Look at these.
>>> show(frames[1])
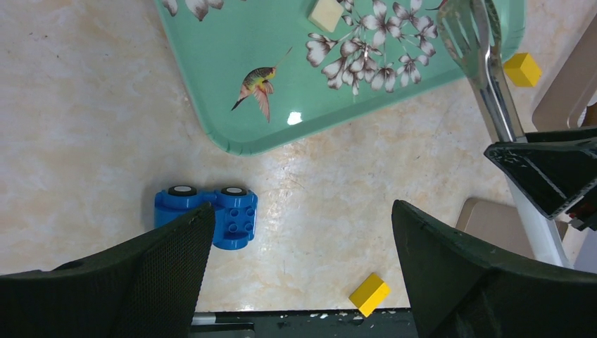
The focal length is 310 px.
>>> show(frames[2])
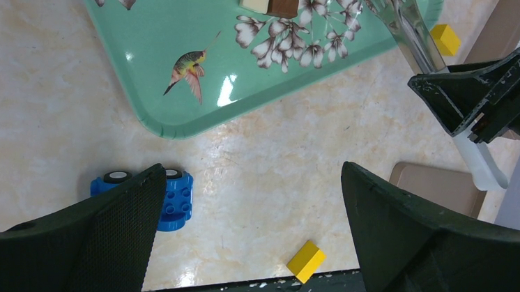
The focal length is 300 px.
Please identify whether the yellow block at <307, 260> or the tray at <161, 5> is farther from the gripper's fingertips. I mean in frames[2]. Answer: yellow block
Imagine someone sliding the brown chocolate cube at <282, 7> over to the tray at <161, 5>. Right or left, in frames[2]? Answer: left
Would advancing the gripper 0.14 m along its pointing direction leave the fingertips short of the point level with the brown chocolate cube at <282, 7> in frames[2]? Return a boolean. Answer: True
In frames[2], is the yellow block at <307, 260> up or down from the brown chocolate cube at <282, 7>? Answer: down
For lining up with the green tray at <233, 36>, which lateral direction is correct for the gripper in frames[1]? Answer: left
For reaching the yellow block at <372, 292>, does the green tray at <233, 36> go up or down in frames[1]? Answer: down
